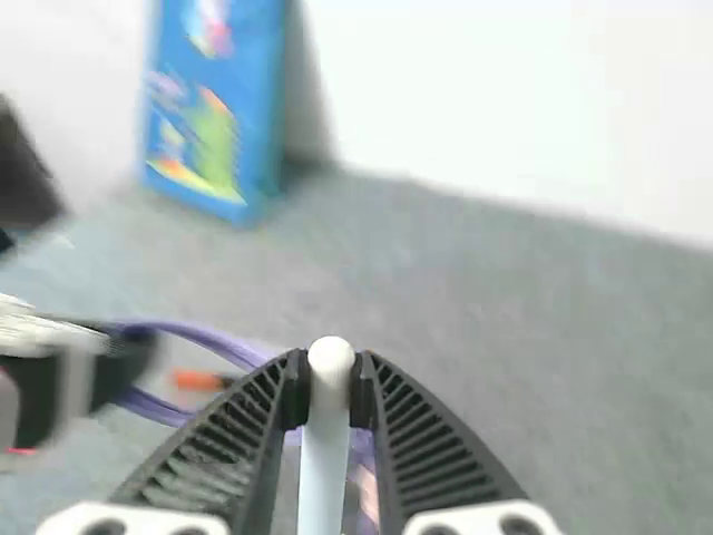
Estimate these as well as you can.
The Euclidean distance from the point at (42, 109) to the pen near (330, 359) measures 42.4 inches.
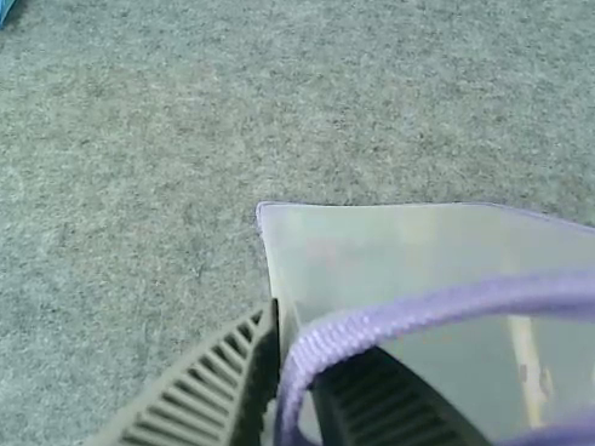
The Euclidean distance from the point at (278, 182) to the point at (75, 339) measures 5.3 inches.
